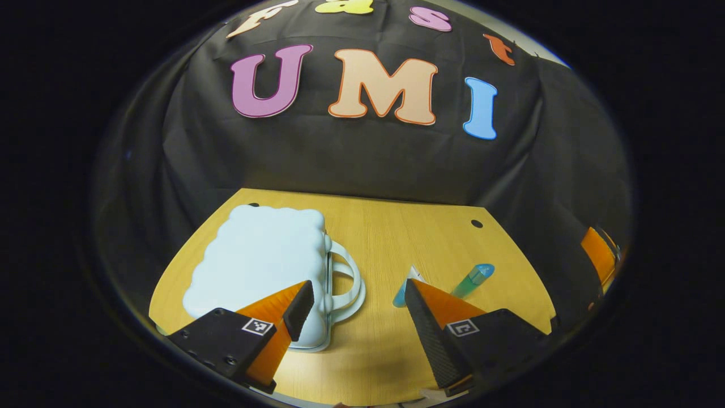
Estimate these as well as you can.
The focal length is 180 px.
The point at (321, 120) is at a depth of 19.7 in.
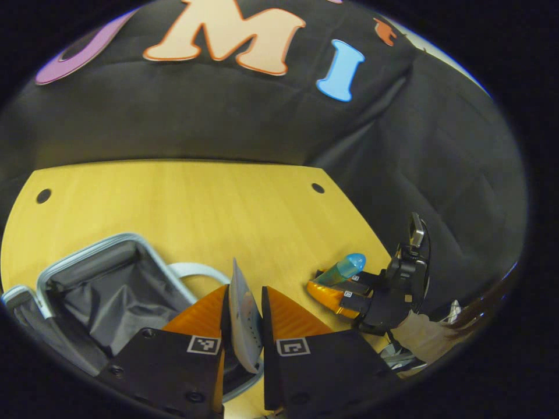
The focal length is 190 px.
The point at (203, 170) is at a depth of 19.4 in.
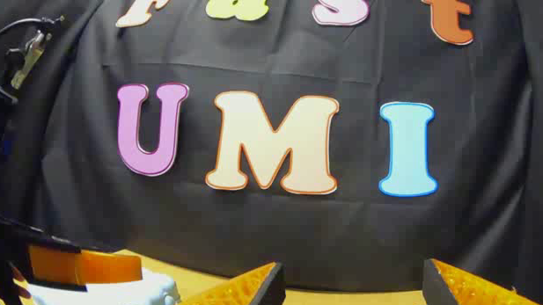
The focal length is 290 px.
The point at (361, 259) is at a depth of 29.2 in.
